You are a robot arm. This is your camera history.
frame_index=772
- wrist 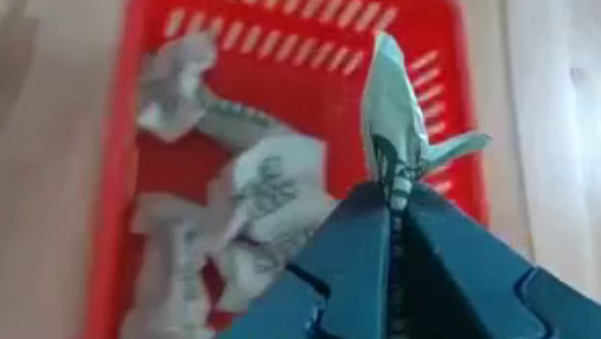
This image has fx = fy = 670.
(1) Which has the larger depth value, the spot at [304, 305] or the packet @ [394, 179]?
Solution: The packet @ [394, 179].
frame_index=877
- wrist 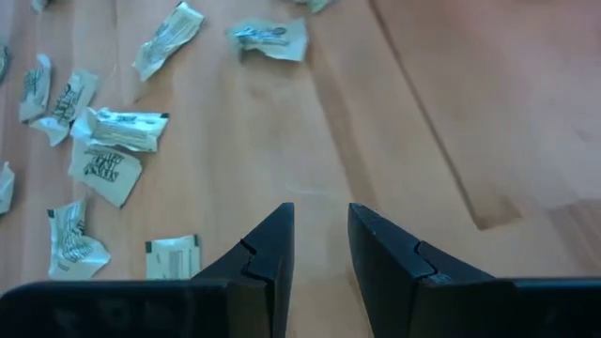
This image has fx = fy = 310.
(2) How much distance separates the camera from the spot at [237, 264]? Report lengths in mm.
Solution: About 65 millimeters.
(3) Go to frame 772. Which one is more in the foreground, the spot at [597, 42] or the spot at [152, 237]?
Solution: The spot at [152, 237].
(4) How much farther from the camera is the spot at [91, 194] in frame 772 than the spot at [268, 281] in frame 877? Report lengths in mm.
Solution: 156 millimeters.
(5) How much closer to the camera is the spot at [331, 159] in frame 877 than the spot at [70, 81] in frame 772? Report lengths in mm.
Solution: 74 millimeters.
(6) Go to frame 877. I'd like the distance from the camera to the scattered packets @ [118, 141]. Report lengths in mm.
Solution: About 189 millimeters.
